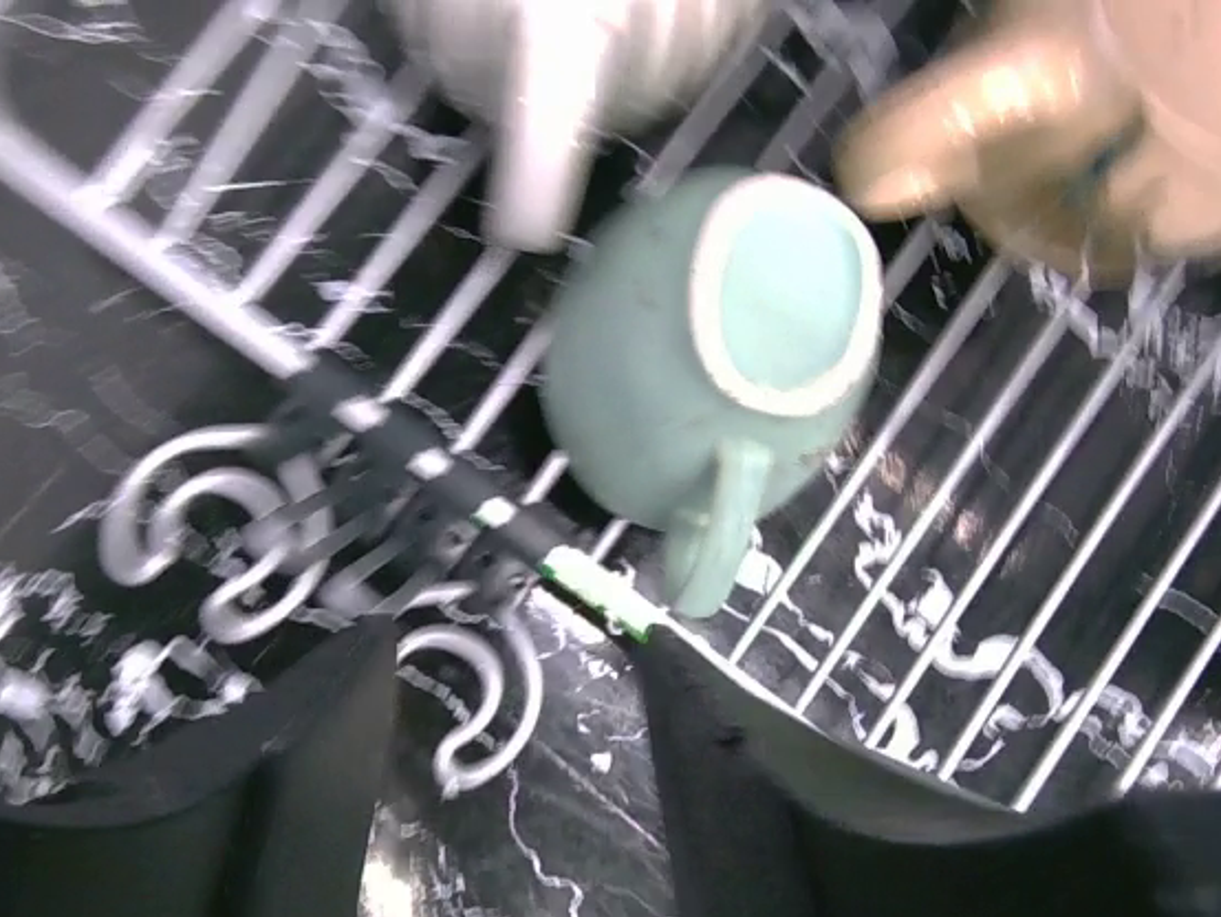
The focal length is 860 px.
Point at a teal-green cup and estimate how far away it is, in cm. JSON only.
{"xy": [717, 320], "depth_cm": 18.0}
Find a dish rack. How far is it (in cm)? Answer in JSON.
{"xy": [355, 464], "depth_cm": 20.6}
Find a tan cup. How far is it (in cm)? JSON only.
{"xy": [1070, 126], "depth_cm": 18.0}
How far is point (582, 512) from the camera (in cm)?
27.9
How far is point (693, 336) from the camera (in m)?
0.18
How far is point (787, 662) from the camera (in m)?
0.28
